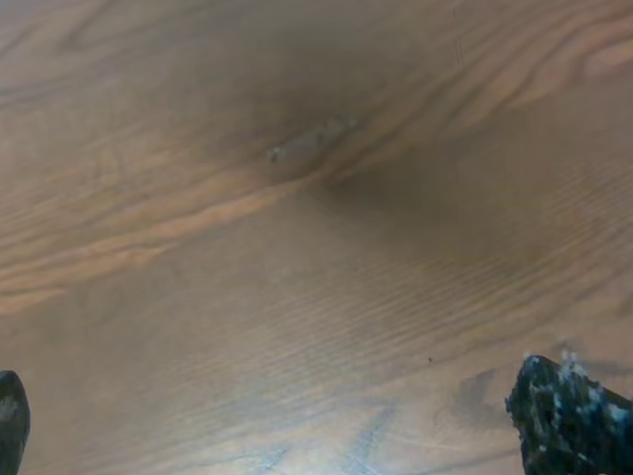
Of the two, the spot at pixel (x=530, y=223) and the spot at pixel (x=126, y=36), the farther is the spot at pixel (x=126, y=36).
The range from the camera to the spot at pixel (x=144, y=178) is 0.421 meters.
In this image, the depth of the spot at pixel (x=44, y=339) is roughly 0.386 meters.
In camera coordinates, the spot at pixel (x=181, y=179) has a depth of 0.419 meters.
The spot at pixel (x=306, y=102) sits 0.434 meters from the camera.
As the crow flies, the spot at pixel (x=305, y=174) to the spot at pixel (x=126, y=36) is 0.235 meters.
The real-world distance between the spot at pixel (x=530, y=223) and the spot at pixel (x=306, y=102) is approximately 0.208 meters.
